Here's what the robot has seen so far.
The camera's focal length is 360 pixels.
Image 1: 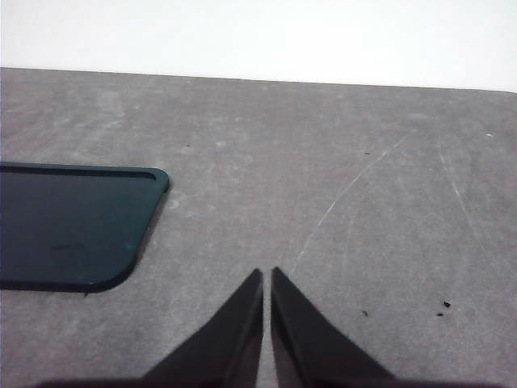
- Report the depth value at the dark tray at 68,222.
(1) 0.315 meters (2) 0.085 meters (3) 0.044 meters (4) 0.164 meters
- 1
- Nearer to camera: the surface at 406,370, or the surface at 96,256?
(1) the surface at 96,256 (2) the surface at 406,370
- 2
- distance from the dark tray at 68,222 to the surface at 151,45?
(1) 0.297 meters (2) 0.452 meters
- 2
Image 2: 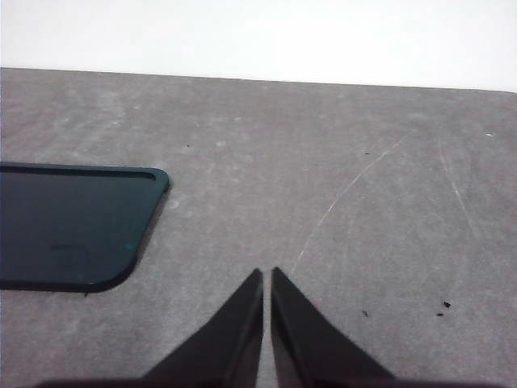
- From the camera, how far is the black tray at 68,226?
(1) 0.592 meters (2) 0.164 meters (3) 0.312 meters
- 3
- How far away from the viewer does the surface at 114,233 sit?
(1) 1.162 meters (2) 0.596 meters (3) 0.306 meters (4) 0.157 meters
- 3
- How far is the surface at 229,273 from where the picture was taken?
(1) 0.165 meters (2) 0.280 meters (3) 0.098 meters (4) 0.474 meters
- 2
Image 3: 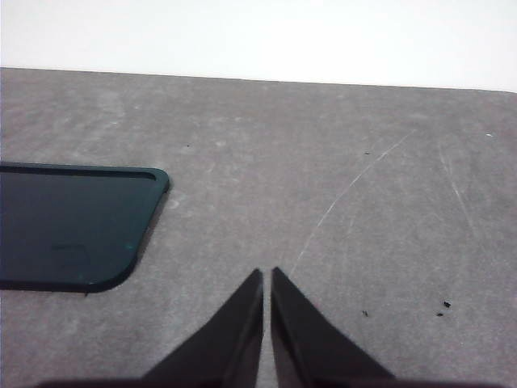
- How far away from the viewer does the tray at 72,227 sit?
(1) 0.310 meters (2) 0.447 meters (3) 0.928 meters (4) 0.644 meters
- 1
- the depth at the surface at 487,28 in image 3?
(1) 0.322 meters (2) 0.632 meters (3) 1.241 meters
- 2
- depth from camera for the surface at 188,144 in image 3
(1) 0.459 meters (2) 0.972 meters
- 1
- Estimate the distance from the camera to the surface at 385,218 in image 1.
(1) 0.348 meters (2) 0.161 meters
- 1
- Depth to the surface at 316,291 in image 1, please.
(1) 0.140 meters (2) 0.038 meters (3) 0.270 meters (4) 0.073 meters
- 3
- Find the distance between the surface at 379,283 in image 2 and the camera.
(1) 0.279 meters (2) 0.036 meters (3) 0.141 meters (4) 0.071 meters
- 1
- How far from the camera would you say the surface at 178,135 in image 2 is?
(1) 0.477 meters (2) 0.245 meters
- 1
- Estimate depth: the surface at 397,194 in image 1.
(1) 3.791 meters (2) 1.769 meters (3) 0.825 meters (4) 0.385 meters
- 4
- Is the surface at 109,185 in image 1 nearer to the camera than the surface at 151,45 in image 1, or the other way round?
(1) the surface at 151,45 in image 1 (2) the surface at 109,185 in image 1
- 2
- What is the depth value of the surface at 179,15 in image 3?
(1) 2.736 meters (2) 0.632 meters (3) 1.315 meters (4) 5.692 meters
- 2
